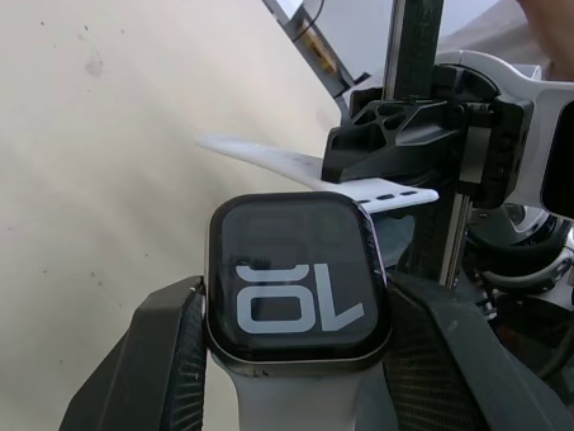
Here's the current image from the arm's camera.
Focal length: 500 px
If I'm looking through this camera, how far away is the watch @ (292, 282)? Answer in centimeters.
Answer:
It's roughly 9.4 cm from the lens.
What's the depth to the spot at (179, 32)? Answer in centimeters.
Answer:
Maybe 38.2 cm.
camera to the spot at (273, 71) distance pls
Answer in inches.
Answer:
20.7 in, roughly.
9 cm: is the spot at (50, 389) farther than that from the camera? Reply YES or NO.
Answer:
YES
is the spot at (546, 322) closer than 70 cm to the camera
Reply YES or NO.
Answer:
YES
